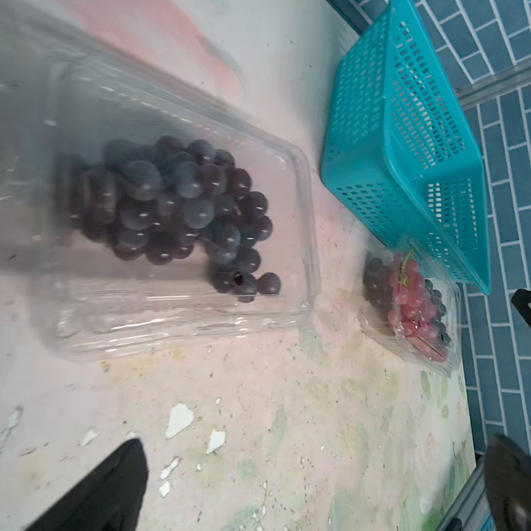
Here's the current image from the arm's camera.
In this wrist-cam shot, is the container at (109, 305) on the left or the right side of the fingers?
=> left
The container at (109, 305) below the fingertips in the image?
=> no
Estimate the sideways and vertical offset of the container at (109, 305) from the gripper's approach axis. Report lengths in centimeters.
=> left 12.5 / down 3.7
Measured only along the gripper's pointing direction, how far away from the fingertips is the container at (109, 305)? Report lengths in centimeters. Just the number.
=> 10.8
